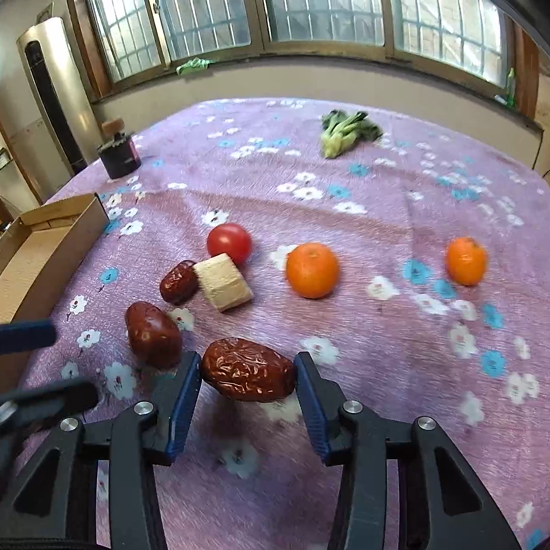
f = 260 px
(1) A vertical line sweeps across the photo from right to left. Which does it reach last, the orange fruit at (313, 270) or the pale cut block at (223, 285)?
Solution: the pale cut block
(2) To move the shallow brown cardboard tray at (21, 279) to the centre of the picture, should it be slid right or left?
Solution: right
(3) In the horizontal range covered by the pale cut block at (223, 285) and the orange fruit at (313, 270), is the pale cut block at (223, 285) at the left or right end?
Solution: left
